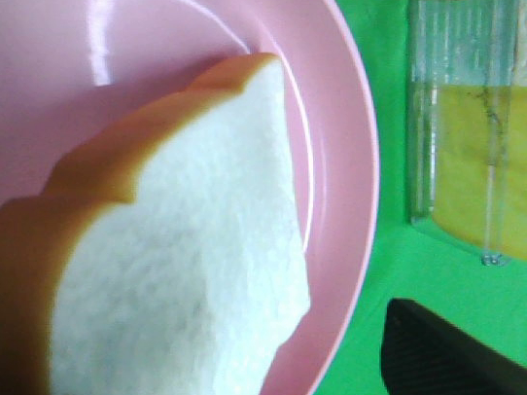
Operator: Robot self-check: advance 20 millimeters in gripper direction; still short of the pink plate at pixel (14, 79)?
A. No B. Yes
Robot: B.
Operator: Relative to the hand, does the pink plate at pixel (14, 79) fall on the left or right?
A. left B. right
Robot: A.
